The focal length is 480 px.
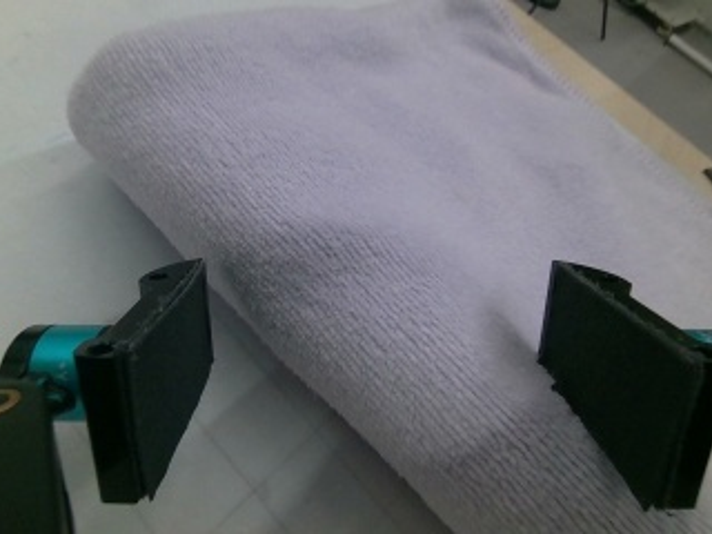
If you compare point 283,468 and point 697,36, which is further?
point 697,36

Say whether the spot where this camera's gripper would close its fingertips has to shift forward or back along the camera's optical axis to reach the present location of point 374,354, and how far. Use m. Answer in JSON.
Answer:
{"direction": "back", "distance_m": 0.028}

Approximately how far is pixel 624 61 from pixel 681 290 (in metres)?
2.53

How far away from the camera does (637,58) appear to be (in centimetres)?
234.3

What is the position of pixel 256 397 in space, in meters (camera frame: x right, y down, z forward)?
(-0.024, 0.031, 0.113)

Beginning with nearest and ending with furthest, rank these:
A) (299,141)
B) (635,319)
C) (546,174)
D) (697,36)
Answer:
1. (635,319)
2. (299,141)
3. (546,174)
4. (697,36)

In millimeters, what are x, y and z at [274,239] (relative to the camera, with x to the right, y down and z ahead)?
(-15, -5, 88)

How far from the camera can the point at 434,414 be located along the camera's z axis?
0.08 metres

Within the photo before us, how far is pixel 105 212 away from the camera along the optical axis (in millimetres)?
124

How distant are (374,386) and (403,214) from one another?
0.124ft

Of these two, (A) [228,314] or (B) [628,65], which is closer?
(A) [228,314]

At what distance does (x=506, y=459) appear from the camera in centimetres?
8.1

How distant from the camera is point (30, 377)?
0.07 metres

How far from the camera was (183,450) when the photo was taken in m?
0.10

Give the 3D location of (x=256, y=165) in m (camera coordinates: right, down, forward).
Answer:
(-0.019, -0.020, 0.093)

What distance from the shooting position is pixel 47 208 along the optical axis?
11.8cm

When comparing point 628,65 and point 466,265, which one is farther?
point 628,65

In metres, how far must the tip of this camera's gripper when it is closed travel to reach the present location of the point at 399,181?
0.03

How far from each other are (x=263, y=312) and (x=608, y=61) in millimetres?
2542

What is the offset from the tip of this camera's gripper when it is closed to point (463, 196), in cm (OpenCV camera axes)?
(2.7, -2.7, 2.3)

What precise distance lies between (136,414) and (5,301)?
65 millimetres

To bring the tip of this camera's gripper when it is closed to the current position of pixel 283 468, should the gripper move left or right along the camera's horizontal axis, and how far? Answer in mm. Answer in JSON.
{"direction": "left", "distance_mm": 19}

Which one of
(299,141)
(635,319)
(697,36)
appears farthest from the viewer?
(697,36)

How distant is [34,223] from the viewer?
114mm

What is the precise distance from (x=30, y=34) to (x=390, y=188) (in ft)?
0.43

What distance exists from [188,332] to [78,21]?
5.56 inches

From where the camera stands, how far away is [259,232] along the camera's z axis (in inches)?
3.46
